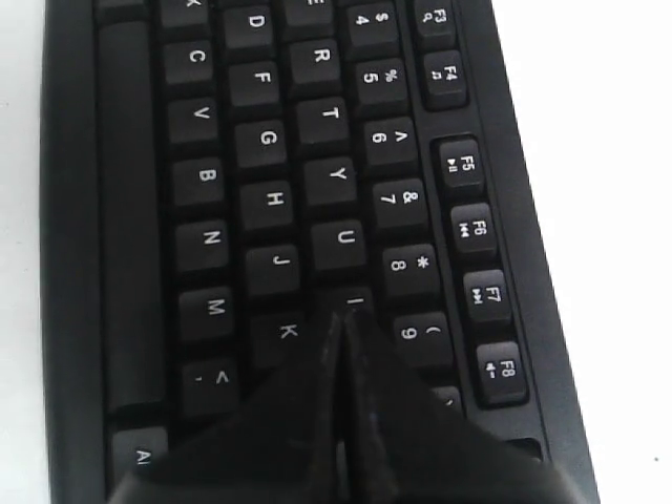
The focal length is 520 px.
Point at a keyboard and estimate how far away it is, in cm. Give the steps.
Location: (263, 163)
Endpoints: (42, 252), (543, 251)
Size in pixels = √((543 − 42)² + (252 − 251)²) = 501 px
True size ≈ 14.4 cm
Depth = focal length × true size / size in pixels = 520 × 14.4 / 501 = 14.9 cm
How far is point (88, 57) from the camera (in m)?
0.163
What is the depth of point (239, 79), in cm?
15.6
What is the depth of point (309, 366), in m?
0.088
